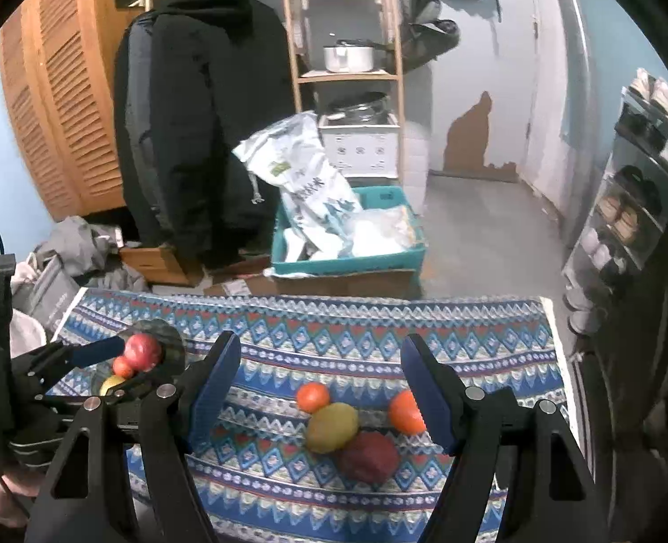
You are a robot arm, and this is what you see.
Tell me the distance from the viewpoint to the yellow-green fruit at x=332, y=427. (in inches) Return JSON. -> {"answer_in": 11.5}
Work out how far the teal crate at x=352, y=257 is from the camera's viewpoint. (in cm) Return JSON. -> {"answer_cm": 58.7}
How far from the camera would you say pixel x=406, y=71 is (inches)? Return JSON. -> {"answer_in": 26.2}
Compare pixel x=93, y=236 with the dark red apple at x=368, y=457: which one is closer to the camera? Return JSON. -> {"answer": "dark red apple at x=368, y=457"}
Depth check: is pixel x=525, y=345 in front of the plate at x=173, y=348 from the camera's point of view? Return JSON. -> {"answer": true}
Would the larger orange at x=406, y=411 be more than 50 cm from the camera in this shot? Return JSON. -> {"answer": false}
